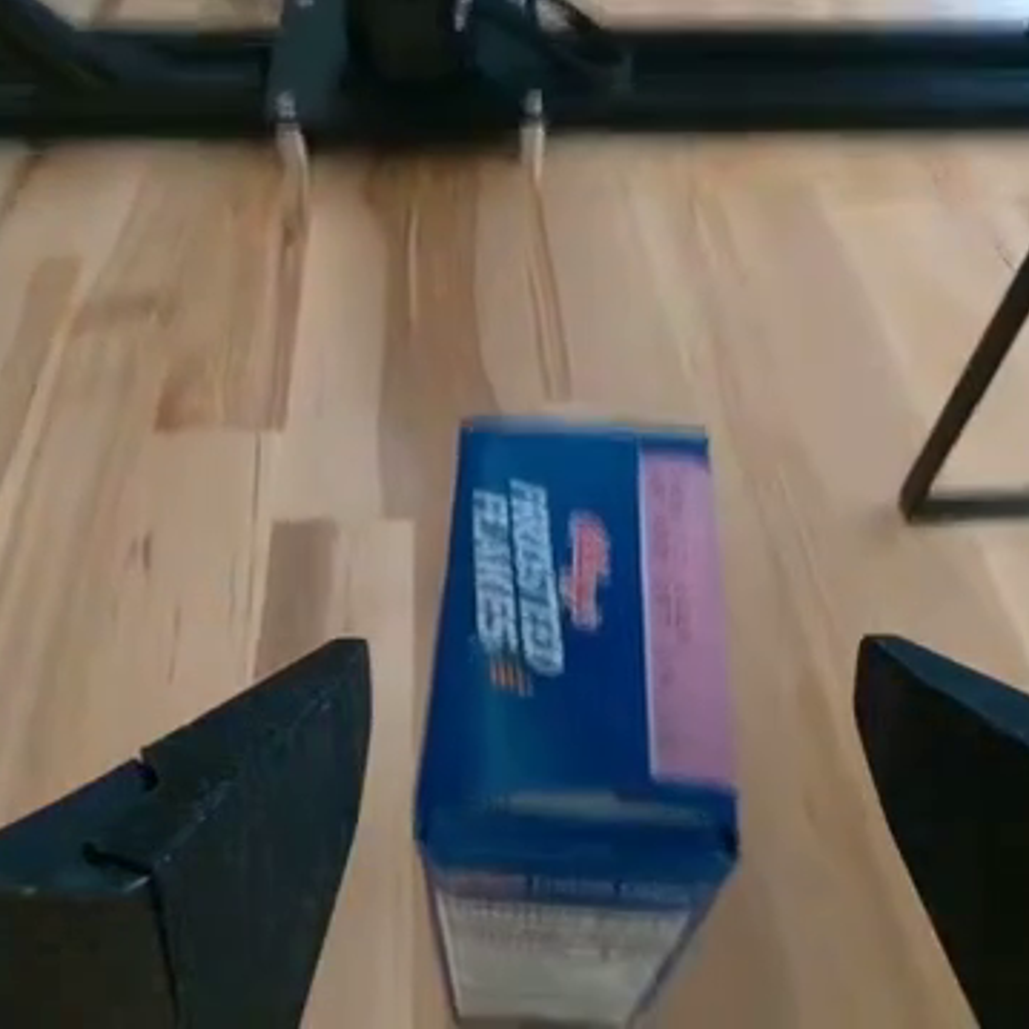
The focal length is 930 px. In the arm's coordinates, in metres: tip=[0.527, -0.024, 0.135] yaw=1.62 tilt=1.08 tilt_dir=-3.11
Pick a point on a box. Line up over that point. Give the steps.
Box: at (577, 663)
Going straight down, the gripper lands at: (616, 724)
Error right in the picture ~ -0.005 m
Error up in the picture ~ 0.008 m
Picture right, in the arm's axes = (cos(yaw), sin(yaw)) = (cos(1.62), sin(1.62)) = (-0.049, 0.999)
Picture up, in the arm's axes = (-sin(yaw), cos(yaw)) = (-0.999, -0.049)
Move = error right * picture right + error up * picture up = -0.005 * (-0.049, 0.999) + 0.008 * (-0.999, -0.049) = (-0.008, -0.005) m
Goal = tip + move = (0.527, -0.024) + (-0.008, -0.005) = (0.519, -0.029) m
Distance to move = sqrt((-0.008)**2 + (-0.005)**2) = 0.009 m
Already lined up (within 0.02 m)? 0.009 < 0.02, so yes
